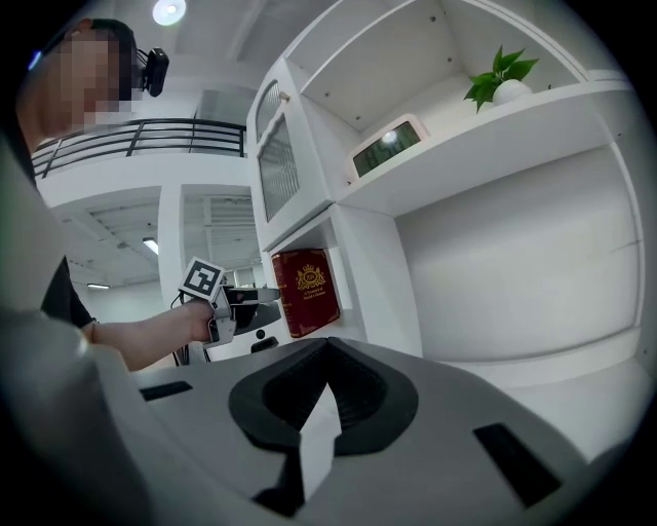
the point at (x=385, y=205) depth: 29cm
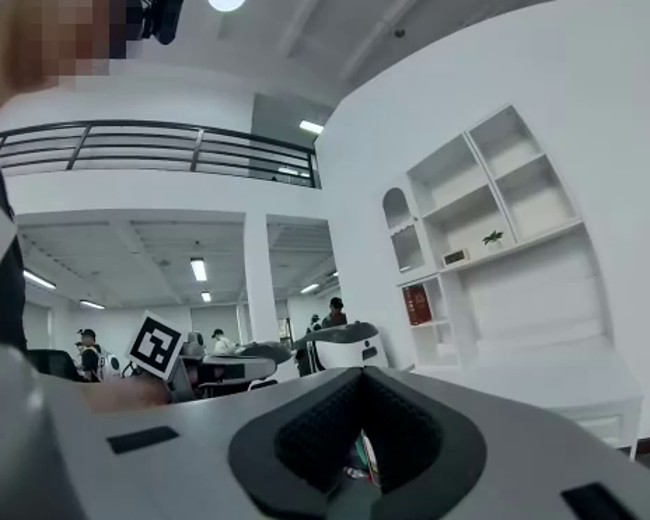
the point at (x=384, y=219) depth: 131cm
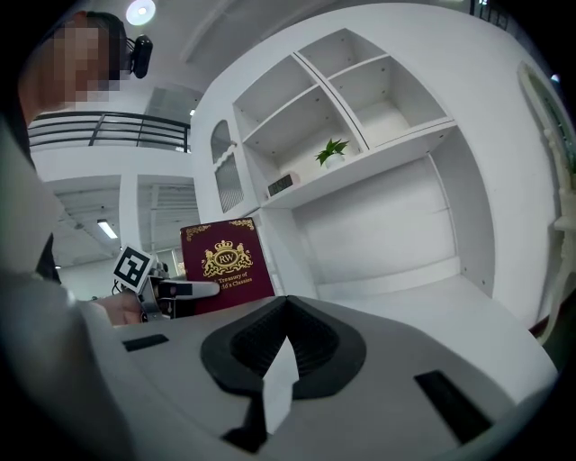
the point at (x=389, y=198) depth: 48cm
